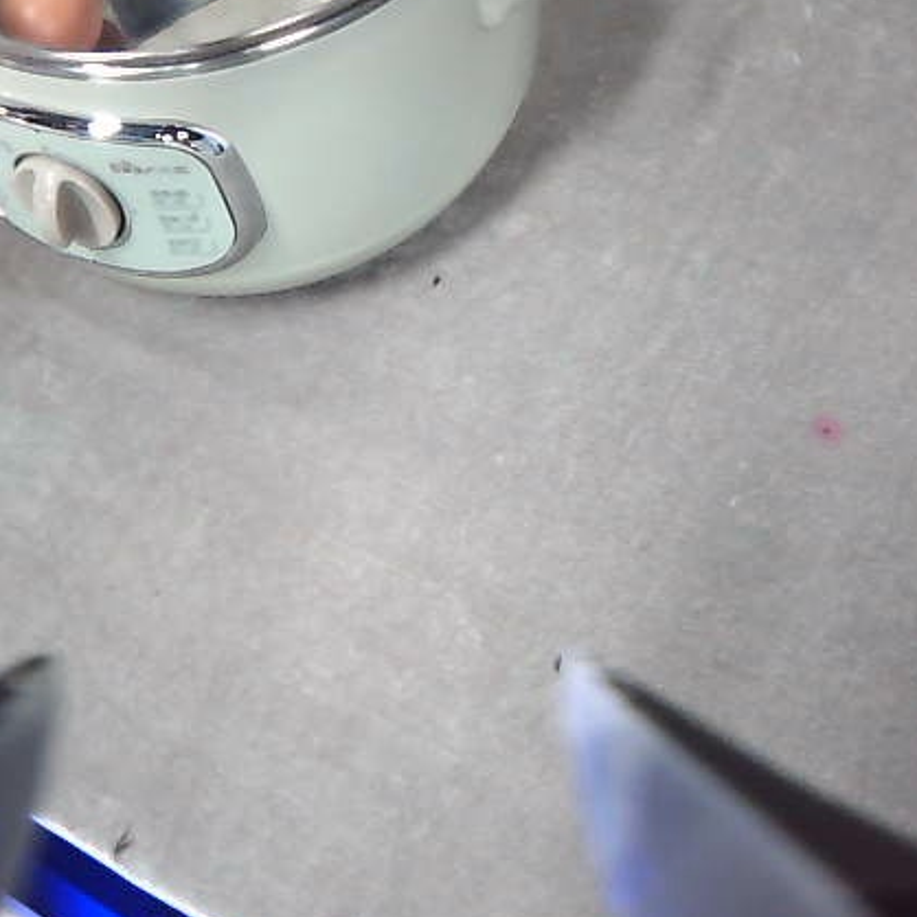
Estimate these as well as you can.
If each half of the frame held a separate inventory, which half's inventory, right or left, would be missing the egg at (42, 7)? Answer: right
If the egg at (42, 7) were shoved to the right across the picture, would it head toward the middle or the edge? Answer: the middle
